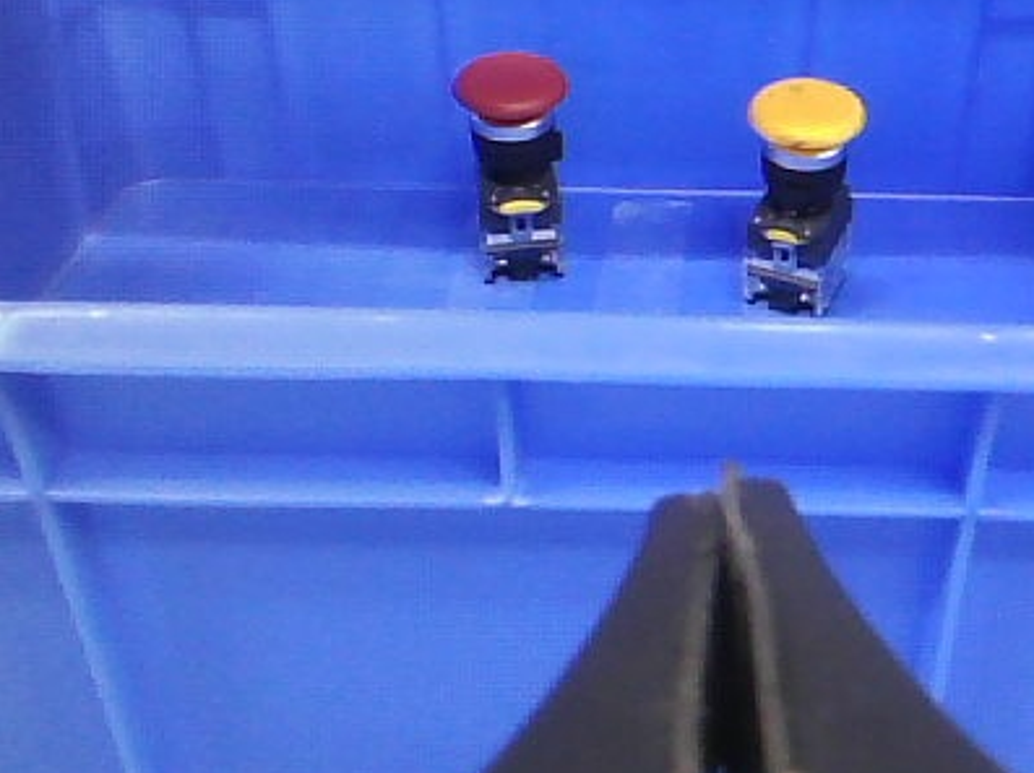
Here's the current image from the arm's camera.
Suppose someone mistakenly exchanged the positions of the red button seen at (511, 87) and the yellow button seen at (806, 115). Would the red button seen at (511, 87) end up on the right or left of the yellow button seen at (806, 115) from this camera's view?
Answer: Right
Suppose I rotate this shot 90° clockwise to make it portrait. Will the yellow button seen at (806, 115) sit higher or lower in the frame than the red button seen at (511, 87)?
Answer: Lower
